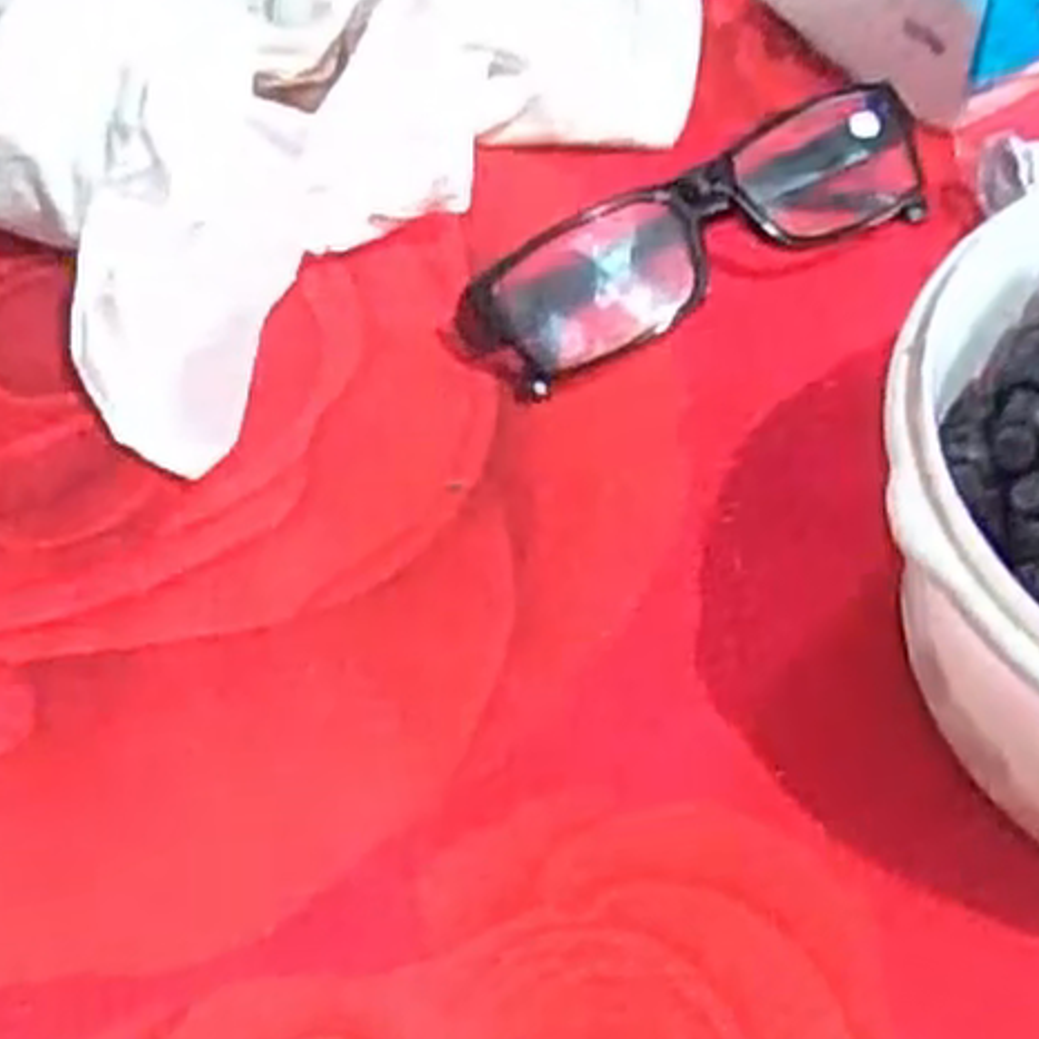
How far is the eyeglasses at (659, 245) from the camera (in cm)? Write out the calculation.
Opposite edges: (460, 353), (917, 133)
True size ≈ 13.3 cm
Size in the image = √((917 − 460)² + (353 − 133)²) = 507 px
Focal length ≈ 1610 px
Depth = focal length × true size ÷ size in the image = 1610 × 13.3 ÷ 507 = 42.2 cm
